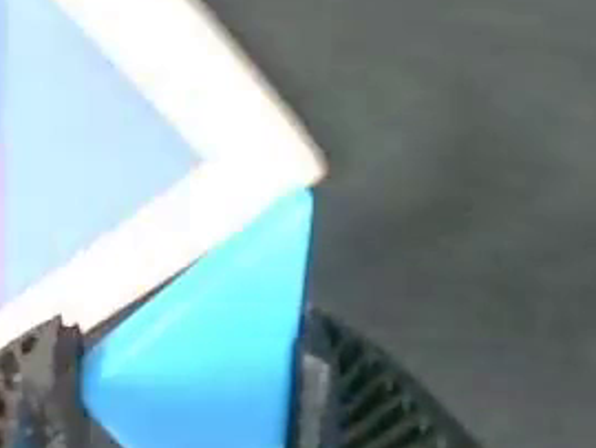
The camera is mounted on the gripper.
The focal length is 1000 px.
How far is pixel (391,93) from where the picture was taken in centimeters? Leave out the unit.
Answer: 16.3
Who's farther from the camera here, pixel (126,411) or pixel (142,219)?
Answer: pixel (142,219)
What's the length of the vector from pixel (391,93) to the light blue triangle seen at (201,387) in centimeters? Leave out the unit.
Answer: 6.2
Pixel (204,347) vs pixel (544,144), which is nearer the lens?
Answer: pixel (204,347)
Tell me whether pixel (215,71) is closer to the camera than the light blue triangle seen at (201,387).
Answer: no
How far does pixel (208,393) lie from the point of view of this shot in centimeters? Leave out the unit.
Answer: 12.6
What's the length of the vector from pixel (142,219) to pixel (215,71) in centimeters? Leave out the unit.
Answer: 2.8
